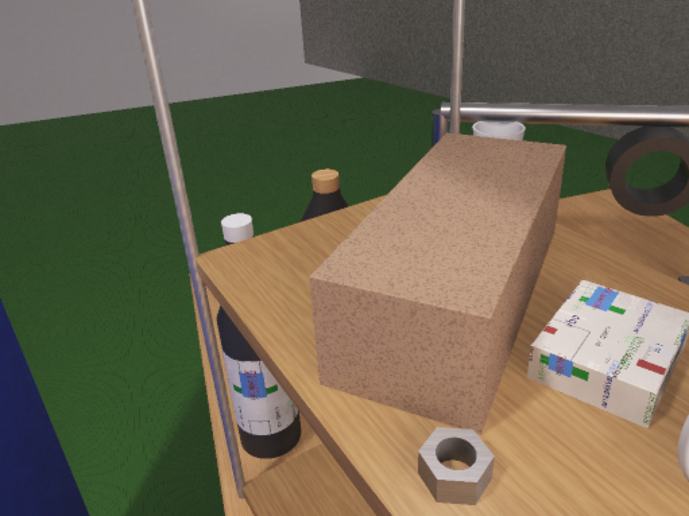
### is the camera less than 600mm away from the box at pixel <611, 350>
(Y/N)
Y.

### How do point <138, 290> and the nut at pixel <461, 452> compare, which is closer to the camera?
The nut at pixel <461, 452> is closest.

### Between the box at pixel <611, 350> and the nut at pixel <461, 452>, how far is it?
About 108mm.

